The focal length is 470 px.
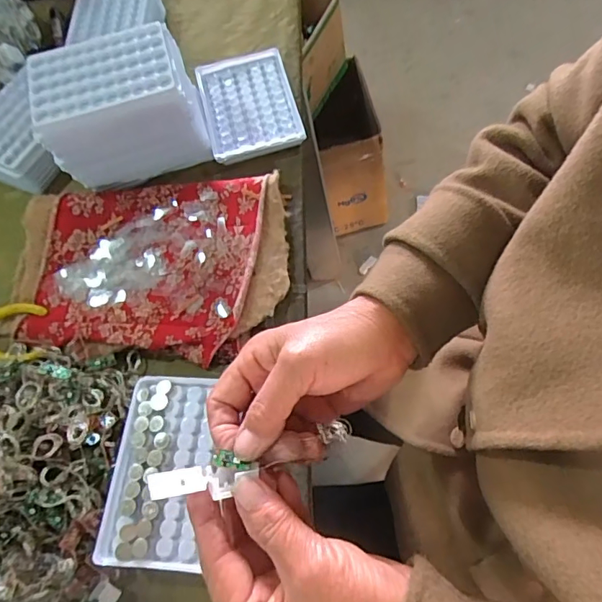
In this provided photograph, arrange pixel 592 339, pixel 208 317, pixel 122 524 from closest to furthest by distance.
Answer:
1. pixel 592 339
2. pixel 122 524
3. pixel 208 317

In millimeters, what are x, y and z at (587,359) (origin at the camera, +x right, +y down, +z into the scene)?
(133, 27, 205)

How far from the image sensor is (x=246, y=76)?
20.29 inches

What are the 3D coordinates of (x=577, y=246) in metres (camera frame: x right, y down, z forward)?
(0.134, -0.027, 0.214)

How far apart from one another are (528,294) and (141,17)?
0.583 m

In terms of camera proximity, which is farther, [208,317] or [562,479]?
[208,317]

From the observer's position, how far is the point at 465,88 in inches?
55.57

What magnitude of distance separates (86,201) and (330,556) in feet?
1.271

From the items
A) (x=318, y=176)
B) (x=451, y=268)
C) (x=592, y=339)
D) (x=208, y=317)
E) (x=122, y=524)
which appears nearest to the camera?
(x=592, y=339)

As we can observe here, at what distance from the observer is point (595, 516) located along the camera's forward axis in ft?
0.638

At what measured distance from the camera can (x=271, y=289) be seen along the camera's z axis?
415 mm

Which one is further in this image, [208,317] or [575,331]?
[208,317]

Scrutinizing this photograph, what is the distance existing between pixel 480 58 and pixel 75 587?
5.283ft

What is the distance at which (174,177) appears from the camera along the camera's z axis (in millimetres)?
494

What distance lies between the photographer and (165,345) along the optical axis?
1.337 ft

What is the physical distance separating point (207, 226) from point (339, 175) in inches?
24.38

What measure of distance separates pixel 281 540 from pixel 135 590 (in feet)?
0.604

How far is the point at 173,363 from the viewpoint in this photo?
421mm

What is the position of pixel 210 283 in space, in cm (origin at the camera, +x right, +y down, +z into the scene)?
(-7.7, -1.6, 42.7)

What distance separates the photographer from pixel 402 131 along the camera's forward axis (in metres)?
1.369

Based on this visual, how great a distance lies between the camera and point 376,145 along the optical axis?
38.07 inches

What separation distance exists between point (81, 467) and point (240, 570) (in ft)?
0.637

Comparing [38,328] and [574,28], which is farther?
[574,28]
